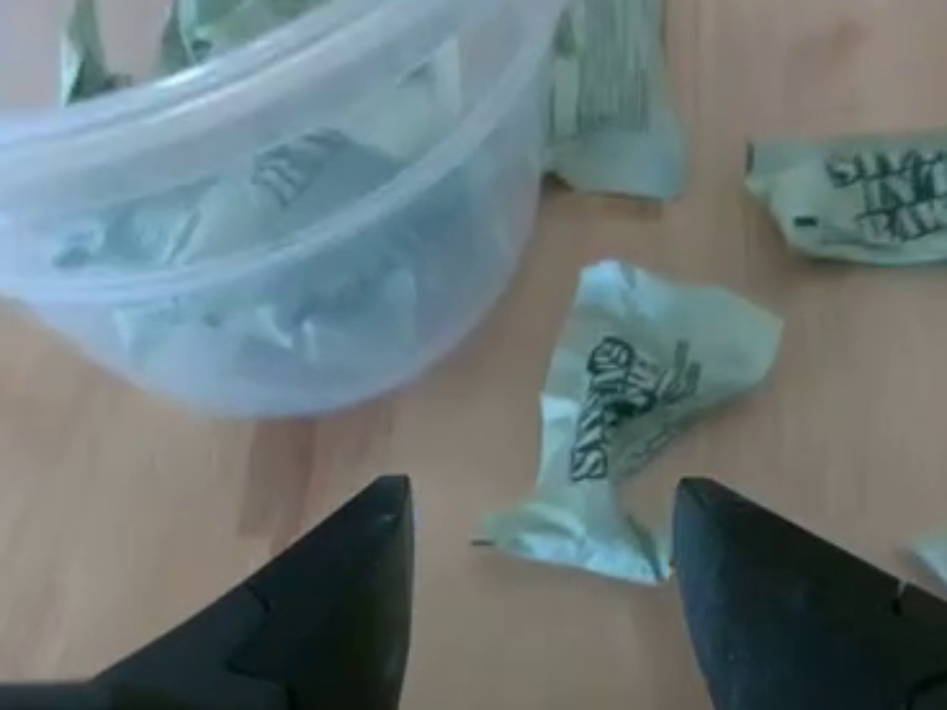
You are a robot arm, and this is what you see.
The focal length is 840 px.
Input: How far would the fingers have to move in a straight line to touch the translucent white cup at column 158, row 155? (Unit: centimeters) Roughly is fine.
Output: about 7 cm
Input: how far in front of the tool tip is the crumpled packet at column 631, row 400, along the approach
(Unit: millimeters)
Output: about 23 mm
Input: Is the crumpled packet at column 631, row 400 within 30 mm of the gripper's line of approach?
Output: yes
